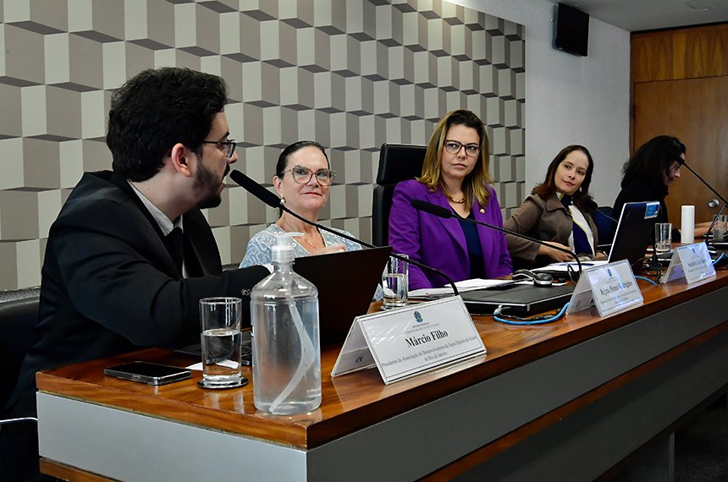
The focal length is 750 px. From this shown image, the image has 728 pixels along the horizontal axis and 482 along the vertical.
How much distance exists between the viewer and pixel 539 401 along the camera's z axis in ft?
4.64

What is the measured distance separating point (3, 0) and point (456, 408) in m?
1.97

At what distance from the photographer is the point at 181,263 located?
167 centimetres

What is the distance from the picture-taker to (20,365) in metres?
1.53

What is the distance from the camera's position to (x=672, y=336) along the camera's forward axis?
2031 mm

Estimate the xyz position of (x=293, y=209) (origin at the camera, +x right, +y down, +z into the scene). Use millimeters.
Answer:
(-250, -112, 2648)

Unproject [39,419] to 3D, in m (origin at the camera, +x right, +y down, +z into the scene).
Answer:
(-0.52, 0.28, 1.19)

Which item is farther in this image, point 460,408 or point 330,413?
point 460,408

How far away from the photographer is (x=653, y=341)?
1.91m

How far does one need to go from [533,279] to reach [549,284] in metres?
0.06

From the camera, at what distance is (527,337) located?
4.71ft

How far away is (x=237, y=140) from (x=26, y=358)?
6.01ft

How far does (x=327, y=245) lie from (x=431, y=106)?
6.65 feet

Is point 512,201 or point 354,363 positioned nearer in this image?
point 354,363

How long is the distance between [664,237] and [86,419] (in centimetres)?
225

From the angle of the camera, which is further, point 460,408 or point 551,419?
point 551,419

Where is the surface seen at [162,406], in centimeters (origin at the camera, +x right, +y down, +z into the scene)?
(-27, 22, 101)

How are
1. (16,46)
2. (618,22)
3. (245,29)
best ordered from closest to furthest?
(16,46)
(245,29)
(618,22)

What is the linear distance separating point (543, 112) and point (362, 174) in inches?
90.4

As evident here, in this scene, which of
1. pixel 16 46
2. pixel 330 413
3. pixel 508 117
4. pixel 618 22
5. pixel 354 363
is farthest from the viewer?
pixel 618 22

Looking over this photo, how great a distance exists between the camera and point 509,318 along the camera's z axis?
5.32 feet

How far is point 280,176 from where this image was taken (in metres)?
2.70

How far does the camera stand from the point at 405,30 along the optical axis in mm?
4184
